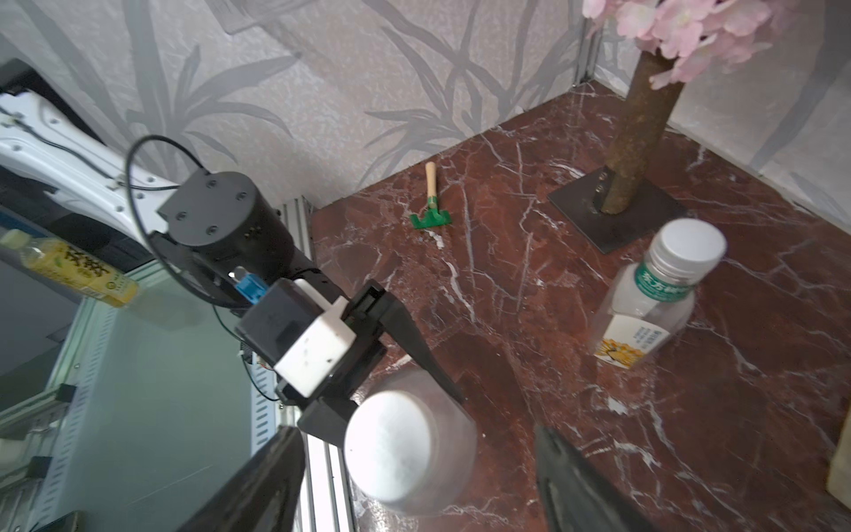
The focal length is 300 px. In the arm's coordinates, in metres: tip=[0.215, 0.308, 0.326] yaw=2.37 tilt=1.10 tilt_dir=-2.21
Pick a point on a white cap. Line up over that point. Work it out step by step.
White cap: at (391, 435)
Going straight down, the gripper lands at: (438, 452)
Offset right in the picture ≈ -0.018 m
Offset up in the picture ≈ 0.006 m
Picture right, in the arm's axes = (cos(yaw), sin(yaw)) = (cos(2.37), sin(2.37)) = (-0.717, 0.697)
Picture up, in the arm's axes = (-sin(yaw), cos(yaw)) = (-0.697, -0.717)
Move = offset right × picture right + offset up × picture up = -0.018 × (-0.717, 0.697) + 0.006 × (-0.697, -0.717) = (0.009, -0.017) m
New position = tip + move = (0.215, 0.308) + (0.009, -0.017) = (0.224, 0.291) m
Distance to move = √(0.009² + (-0.017)²) = 0.019 m
Already lined up (within 0.02 m)? 0.019 < 0.02, so yes
